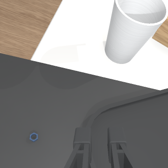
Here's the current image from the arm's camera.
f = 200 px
Say whether the surface at [8, 132] is located less than 600 mm from the camera that shot this. Return a boolean.
true
From where the camera stands, is the surface at [30, 38] or the nut at [32, 134] closer?
the nut at [32, 134]
Between the surface at [82, 2] and the cup at [131, 30], which is at greater depth?
the surface at [82, 2]
How far is the cup at [131, 30] to the surface at [20, 15]? No need to be exact.
1055 mm
